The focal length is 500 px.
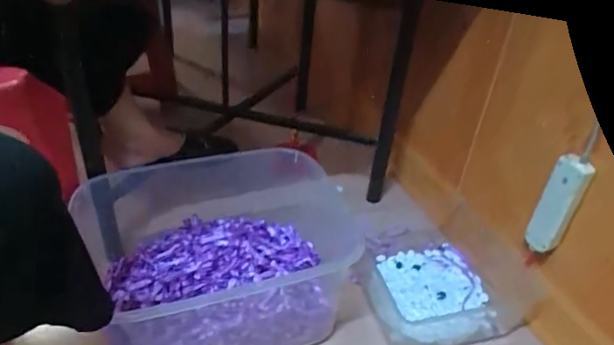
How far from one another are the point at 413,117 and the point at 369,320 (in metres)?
0.50

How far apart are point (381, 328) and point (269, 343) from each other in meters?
0.25

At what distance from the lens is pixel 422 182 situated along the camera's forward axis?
1.27 meters

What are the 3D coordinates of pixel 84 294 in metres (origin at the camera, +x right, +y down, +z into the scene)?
(-0.250, 0.137, 0.558)

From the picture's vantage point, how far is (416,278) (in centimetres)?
111.9

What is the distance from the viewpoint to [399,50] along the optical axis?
1.04m

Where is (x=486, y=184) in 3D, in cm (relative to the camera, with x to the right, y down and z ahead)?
(41.8, 2.7, 115.4)

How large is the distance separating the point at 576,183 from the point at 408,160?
0.49 m

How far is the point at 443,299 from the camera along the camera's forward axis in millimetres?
1062

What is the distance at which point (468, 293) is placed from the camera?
3.516ft

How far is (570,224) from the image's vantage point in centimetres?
87.9

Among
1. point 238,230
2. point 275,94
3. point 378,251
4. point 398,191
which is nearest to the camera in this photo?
point 238,230

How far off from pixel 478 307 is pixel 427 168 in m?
0.37

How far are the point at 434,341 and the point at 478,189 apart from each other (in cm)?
37.7

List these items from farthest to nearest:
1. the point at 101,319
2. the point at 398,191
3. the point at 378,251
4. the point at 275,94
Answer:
1. the point at 275,94
2. the point at 398,191
3. the point at 378,251
4. the point at 101,319

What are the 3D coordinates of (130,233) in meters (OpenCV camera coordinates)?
(-0.457, 0.158, 1.287)

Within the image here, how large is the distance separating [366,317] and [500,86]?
539 millimetres

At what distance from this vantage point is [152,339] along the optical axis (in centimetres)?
84.8

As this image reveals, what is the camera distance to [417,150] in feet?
4.08

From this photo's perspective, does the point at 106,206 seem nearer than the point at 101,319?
No

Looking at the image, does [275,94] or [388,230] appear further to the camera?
[275,94]

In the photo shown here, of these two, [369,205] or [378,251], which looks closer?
[378,251]

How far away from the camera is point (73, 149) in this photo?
1.13 meters
